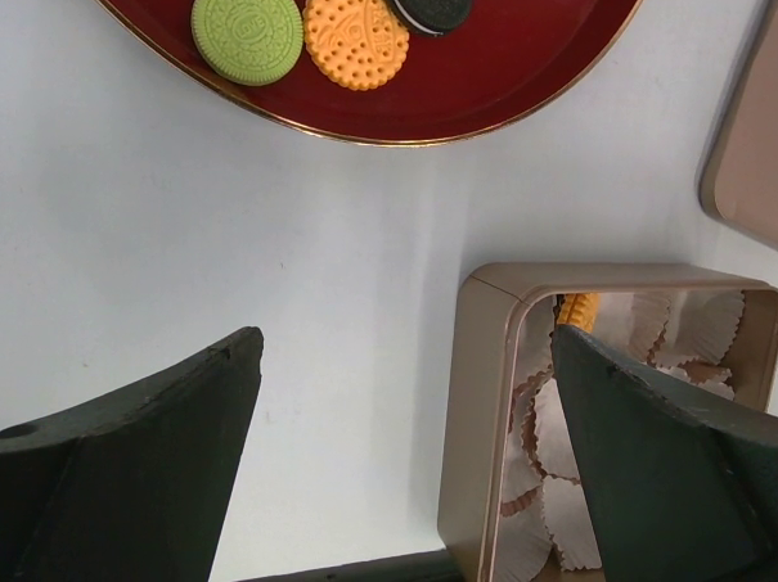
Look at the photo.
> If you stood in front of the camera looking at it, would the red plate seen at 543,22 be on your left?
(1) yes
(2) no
1
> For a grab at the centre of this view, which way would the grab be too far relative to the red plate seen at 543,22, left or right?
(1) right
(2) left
2
